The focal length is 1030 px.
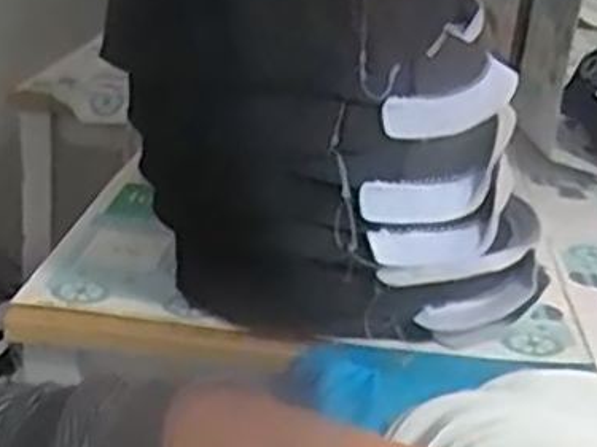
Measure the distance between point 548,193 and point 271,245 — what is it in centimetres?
50.1

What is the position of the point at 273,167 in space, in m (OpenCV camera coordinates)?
(-0.017, -0.035, 0.655)

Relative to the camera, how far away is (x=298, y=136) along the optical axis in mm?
635

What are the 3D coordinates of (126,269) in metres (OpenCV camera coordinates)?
(-0.130, 0.035, 0.772)

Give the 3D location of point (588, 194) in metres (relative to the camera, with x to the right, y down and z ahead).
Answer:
(0.303, -0.030, 1.089)

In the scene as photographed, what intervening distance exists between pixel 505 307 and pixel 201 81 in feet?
0.906

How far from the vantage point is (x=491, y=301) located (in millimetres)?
736

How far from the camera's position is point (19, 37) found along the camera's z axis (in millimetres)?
2378

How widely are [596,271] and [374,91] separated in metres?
0.341

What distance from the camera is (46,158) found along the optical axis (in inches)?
51.68

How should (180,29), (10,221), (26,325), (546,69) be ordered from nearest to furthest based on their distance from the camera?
(180,29), (26,325), (546,69), (10,221)

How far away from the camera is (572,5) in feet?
3.504

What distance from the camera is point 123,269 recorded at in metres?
0.770

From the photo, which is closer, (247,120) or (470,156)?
(247,120)

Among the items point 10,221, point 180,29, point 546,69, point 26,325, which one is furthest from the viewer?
point 10,221

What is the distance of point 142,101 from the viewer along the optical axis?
658 mm

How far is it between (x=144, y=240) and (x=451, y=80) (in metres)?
0.281

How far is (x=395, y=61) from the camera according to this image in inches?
25.58

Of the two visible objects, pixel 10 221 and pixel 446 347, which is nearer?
pixel 446 347

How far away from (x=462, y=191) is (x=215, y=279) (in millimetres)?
181

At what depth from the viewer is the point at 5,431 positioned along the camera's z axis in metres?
0.326

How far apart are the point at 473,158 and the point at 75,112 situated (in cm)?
68.3
